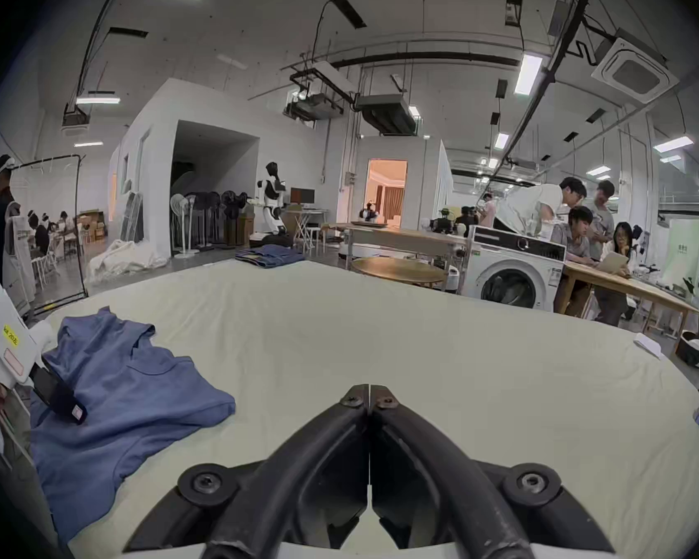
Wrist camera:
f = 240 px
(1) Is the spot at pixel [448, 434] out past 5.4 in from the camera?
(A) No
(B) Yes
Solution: (B)
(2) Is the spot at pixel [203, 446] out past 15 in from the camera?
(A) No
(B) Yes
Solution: (A)
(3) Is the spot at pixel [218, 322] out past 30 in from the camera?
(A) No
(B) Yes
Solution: (A)
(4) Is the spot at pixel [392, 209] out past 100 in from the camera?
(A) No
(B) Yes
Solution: (B)
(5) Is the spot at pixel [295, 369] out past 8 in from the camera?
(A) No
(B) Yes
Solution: (B)
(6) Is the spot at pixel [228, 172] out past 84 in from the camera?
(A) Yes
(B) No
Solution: (A)
